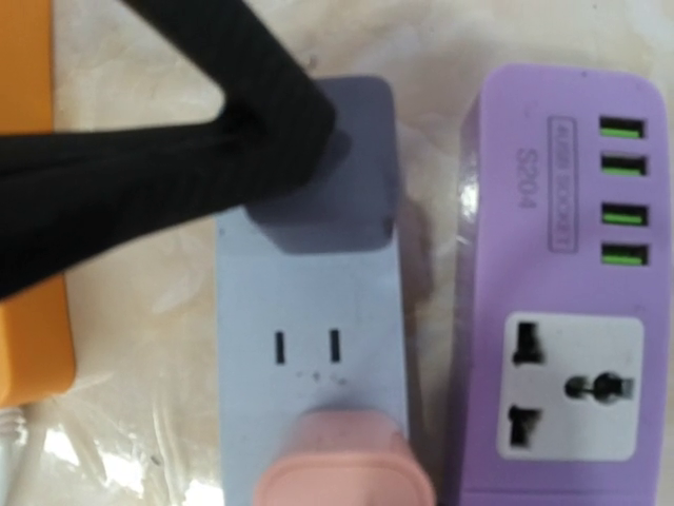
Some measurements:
Find the depth of the empty socket at (x=305, y=346). I need it in inches. around 4.8 inches
Between point (x=145, y=85) and the pink plug at (x=342, y=464), which is at greater depth? point (x=145, y=85)
Find the depth of point (x=527, y=431). I need it in inches. around 4.6 inches
How far is point (x=253, y=348) from where the picture was taken in inches? around 4.8 inches
